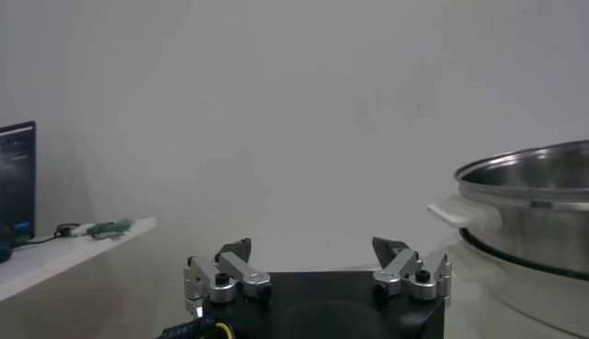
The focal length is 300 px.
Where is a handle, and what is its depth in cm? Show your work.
Position in the image: (463, 213)
Endpoints: (433, 203), (501, 226)
Apparent span = √((501 - 433)² + (226 - 203)²) = 72 px
Physical span ≈ 7.9 cm
Depth = focal length · physical span / apparent span = 300 · 7.9 / 72 = 32.9 cm
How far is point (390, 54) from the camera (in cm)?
62.3
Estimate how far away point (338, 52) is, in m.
0.637
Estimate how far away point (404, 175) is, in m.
0.646
